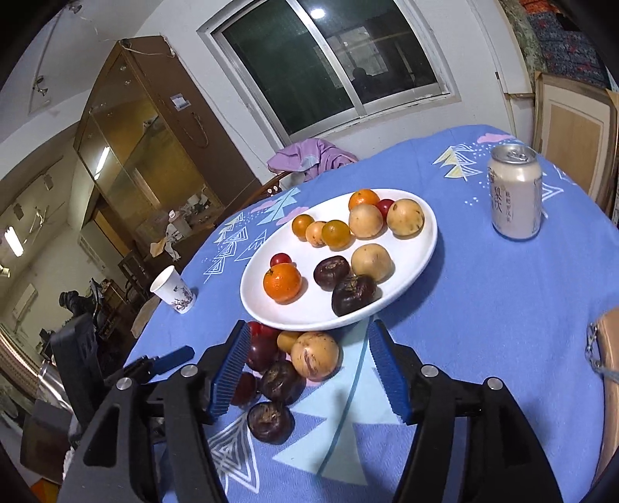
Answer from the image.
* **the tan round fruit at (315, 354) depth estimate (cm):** 19.1
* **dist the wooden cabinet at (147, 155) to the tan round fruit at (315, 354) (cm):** 164.0
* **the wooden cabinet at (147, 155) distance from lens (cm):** 116.1
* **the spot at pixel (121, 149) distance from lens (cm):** 107.8
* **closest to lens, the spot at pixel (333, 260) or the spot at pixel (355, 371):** spot at pixel (355, 371)
